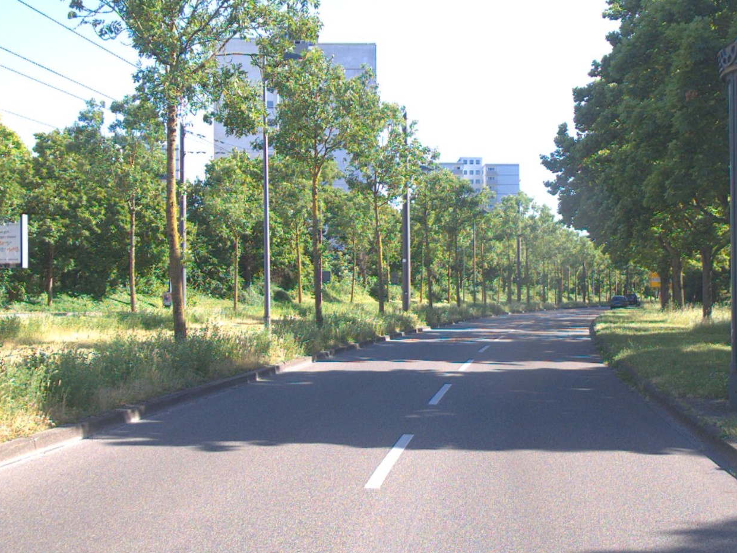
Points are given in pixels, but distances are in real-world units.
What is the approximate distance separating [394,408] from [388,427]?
1840 mm

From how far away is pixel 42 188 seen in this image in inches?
2289

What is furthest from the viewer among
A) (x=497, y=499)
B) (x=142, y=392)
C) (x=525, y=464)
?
(x=142, y=392)

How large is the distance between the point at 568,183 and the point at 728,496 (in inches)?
1528

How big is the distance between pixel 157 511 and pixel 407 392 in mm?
8344

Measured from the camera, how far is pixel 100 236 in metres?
68.9

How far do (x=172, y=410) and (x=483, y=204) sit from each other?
54.6 m

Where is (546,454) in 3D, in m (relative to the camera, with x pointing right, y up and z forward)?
(1.74, -1.65, 9.29)

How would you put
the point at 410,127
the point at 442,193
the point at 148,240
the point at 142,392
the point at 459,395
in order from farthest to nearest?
the point at 148,240 > the point at 442,193 > the point at 410,127 > the point at 459,395 > the point at 142,392

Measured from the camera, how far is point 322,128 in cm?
2561

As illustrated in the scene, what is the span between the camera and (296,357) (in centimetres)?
1967

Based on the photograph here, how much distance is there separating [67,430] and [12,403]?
24.3 inches

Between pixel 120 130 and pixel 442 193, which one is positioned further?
pixel 442 193

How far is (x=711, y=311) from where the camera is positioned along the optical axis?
116ft

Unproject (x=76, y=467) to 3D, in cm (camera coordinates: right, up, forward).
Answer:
(-252, -158, 838)

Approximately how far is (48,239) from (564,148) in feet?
101

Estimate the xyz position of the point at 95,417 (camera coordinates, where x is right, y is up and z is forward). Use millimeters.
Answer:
(-2936, -1455, 10416)

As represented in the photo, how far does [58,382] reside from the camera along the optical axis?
10.6 meters

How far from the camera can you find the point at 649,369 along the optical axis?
17.4m

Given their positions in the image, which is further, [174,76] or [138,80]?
[138,80]

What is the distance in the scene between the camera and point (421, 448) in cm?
957

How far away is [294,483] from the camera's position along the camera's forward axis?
25.4 ft

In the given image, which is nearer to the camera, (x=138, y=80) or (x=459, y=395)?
(x=459, y=395)
